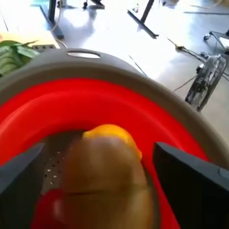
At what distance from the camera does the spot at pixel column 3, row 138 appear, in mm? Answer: The camera is 147 mm from the spot at pixel column 3, row 138.
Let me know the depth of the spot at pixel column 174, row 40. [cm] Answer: I'd estimate 299.7 cm.
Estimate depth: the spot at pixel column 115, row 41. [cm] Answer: Maybe 249.7 cm.
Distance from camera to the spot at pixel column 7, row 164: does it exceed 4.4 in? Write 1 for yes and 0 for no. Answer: 0
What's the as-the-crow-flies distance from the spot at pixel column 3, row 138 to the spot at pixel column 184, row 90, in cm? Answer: Approximately 222.8 cm.
